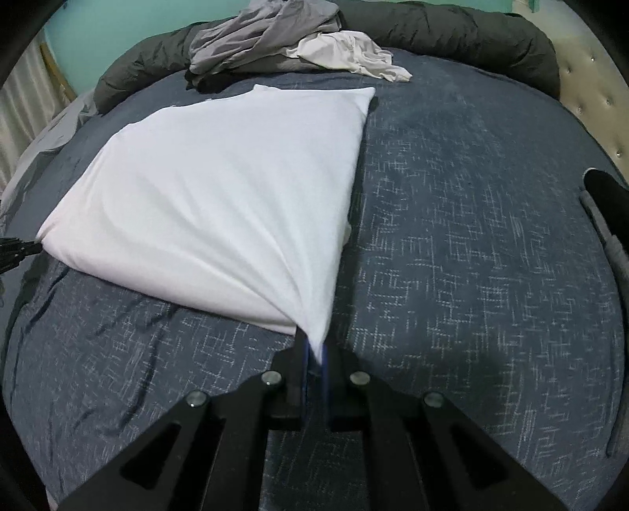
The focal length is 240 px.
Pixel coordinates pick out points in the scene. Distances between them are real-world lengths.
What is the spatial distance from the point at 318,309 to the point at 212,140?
21.8 centimetres

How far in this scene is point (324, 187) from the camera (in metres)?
0.169

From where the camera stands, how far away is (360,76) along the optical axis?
317 millimetres

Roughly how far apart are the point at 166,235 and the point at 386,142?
214 millimetres

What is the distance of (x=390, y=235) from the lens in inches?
6.15

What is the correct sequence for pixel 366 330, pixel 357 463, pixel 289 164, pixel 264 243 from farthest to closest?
pixel 289 164
pixel 264 243
pixel 366 330
pixel 357 463

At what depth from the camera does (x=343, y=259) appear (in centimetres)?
15.3

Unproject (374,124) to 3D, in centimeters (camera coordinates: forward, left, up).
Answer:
(22.5, -6.5, 15.8)

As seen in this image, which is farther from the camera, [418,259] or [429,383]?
[418,259]

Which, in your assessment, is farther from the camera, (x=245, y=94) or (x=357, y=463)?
(x=245, y=94)

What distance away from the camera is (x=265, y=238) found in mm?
152

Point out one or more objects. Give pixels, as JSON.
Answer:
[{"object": "rolled dark duvet", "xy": [451, 35]}, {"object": "crumpled white garment", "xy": [349, 54]}]

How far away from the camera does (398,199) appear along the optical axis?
0.560 ft

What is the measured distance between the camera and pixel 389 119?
23.0 centimetres

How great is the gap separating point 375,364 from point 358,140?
188mm

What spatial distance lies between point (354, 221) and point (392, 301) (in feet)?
0.207

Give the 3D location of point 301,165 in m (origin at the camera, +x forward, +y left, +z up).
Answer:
(0.184, 0.010, 0.083)

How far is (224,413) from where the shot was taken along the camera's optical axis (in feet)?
0.212
